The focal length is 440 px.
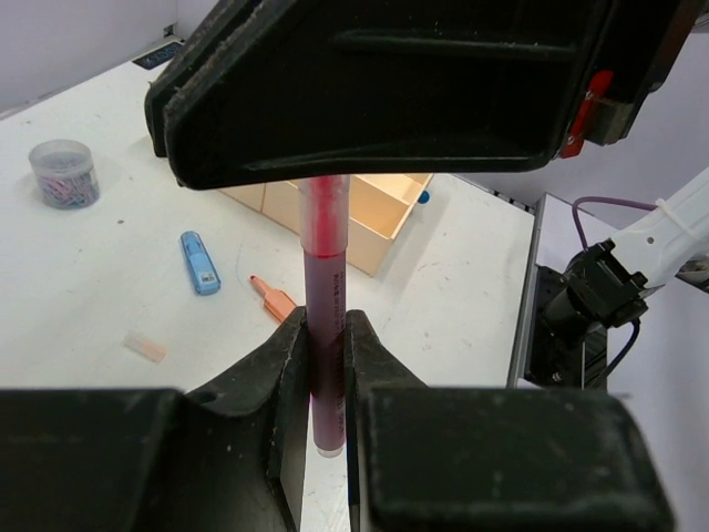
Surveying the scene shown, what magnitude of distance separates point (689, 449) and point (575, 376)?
15.9cm

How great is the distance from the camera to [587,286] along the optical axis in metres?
0.478

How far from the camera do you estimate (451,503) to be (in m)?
0.029

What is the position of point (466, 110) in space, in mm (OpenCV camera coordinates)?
(26, -34, 93)

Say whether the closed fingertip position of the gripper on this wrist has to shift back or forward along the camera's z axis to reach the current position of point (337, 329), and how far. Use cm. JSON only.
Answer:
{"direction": "back", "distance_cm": 2.6}

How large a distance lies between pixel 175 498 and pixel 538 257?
2.239 ft

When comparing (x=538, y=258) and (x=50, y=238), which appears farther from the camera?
(x=538, y=258)

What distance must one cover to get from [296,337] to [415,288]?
17.84 inches

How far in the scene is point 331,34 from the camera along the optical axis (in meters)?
0.073

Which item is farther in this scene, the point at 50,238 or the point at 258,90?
the point at 50,238

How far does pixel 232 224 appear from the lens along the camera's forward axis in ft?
1.762

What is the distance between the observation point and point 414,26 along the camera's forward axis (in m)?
0.079

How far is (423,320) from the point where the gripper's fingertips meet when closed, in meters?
0.393

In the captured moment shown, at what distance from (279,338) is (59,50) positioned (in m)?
0.708

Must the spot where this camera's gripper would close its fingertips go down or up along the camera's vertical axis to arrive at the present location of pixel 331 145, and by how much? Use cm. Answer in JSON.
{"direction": "up", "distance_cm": 4.1}

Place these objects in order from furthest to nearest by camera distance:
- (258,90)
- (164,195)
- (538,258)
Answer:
1. (538,258)
2. (164,195)
3. (258,90)

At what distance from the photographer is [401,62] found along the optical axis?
0.266 feet

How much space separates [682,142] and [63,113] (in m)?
0.876

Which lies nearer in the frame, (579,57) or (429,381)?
(579,57)

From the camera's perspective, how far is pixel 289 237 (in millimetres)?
549

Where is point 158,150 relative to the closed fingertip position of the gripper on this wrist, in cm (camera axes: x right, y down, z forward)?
(-3.2, -4.0, -6.4)

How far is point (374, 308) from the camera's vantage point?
1.699ft

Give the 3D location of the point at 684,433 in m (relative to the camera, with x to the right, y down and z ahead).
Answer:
(0.416, 0.202, 0.530)

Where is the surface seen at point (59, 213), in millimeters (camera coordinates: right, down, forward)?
(-319, -63, 479)

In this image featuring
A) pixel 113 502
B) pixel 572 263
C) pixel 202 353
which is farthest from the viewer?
pixel 572 263

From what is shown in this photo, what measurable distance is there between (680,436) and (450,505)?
2.189 ft

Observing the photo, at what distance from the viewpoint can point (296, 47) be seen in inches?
2.80
